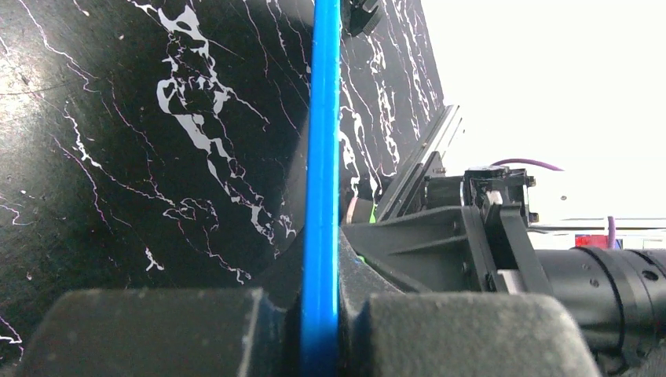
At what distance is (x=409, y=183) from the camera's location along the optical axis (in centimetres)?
49.2

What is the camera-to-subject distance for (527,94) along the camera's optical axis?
2.102ft

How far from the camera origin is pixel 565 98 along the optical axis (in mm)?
614

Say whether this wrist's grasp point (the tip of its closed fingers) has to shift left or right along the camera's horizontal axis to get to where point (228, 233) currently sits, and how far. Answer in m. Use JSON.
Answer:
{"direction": "left", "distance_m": 0.065}

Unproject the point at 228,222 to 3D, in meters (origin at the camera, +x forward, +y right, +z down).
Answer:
(0.235, -0.068, 0.021)

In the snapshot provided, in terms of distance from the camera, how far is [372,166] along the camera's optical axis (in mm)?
408

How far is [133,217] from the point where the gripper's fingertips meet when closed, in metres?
0.109

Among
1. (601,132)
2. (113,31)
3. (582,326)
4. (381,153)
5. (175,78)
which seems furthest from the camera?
(601,132)

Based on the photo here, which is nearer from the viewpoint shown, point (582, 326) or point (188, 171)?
point (582, 326)

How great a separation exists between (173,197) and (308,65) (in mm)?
183

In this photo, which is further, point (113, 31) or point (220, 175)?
point (220, 175)

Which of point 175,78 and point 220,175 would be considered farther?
point 220,175

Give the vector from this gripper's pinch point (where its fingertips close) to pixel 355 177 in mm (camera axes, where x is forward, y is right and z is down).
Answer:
(225, 34, -34)

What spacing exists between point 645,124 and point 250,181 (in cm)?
70.1

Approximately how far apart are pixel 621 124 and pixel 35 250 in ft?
2.652

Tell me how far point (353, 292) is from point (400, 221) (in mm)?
147

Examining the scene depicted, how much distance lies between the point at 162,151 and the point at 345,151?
201mm

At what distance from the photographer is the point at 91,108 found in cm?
17.0

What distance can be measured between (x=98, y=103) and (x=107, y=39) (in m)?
0.035

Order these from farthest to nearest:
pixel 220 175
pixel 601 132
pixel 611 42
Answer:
pixel 601 132, pixel 611 42, pixel 220 175

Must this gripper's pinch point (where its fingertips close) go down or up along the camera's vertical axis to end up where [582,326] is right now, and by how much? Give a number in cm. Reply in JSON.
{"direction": "down", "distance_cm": 4.6}

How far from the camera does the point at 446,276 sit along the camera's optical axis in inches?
7.54

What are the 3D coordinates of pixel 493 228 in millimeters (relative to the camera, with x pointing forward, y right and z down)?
(191, 95, 21)

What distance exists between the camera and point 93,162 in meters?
0.170

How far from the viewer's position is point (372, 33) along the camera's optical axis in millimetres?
428

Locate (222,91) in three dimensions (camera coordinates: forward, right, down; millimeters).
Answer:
(237, -73, -70)

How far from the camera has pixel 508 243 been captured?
17.3cm
